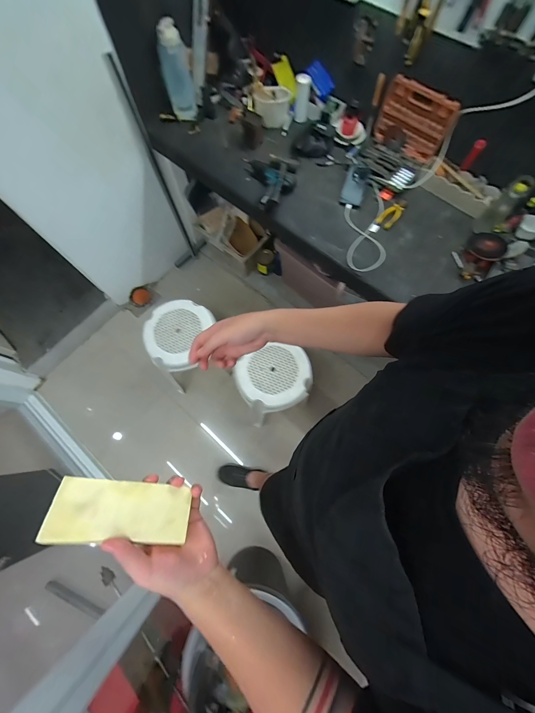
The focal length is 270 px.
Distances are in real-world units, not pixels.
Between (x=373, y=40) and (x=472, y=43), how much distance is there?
0.983 feet

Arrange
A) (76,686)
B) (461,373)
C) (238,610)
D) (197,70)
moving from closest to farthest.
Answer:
1. (461,373)
2. (238,610)
3. (76,686)
4. (197,70)

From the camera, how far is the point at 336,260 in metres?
0.95

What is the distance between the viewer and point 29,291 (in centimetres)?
151.2

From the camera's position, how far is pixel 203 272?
68.43 inches

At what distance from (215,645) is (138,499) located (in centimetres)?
20.0

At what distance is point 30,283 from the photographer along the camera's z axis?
4.982 ft

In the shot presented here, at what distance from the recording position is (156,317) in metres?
1.23

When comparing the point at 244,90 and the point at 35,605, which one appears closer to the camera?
the point at 244,90

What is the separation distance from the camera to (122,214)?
4.445ft

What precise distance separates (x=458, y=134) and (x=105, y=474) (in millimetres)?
2003

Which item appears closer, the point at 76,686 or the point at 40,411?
the point at 76,686

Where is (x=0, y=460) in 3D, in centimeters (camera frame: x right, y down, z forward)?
(-141.1, 55.0, 142.7)

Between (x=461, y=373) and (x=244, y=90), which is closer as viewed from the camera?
(x=461, y=373)

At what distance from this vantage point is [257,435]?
148.9 centimetres

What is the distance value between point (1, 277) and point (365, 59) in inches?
80.14

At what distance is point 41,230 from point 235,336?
125.8 centimetres

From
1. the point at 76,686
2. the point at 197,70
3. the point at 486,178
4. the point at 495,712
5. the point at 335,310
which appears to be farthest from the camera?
the point at 197,70

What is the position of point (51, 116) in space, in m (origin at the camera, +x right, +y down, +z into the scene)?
(-0.766, -0.851, 0.959)

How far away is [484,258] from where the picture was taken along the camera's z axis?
904mm

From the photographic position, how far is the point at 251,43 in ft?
3.79

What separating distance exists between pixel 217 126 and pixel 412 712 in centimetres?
156.8

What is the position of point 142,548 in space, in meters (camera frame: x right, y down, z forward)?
(-0.164, 0.251, 0.355)
